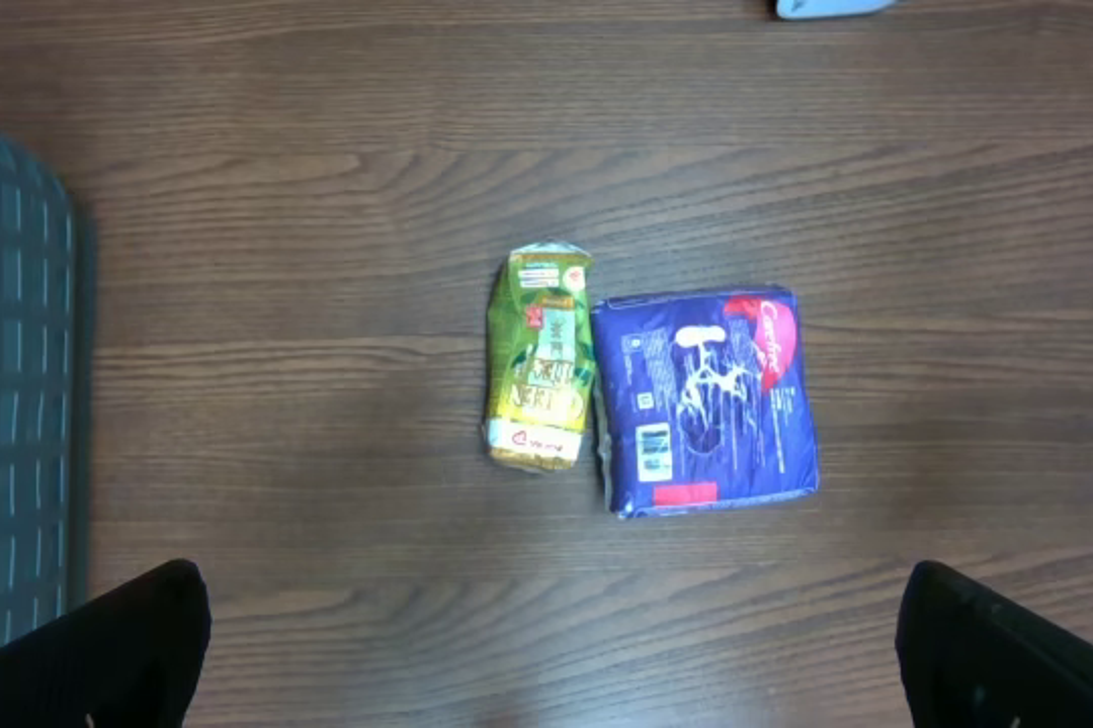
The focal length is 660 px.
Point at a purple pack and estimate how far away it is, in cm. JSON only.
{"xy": [707, 445], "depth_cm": 37.7}
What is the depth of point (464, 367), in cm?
43.3
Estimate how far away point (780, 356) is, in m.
0.382
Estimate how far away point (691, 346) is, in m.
0.379
